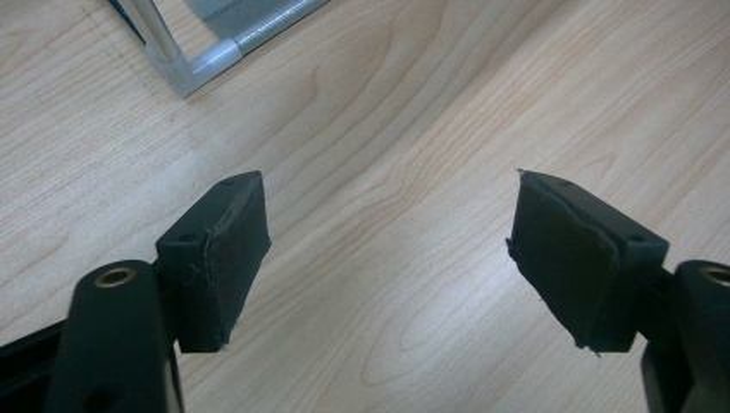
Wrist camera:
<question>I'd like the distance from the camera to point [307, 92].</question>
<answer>The depth is 186 mm.</answer>
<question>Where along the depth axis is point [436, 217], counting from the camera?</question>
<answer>Maybe 181 mm.</answer>
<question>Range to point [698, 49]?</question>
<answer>Roughly 225 mm.</answer>
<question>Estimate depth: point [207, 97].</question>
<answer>It's roughly 179 mm from the lens.</answer>
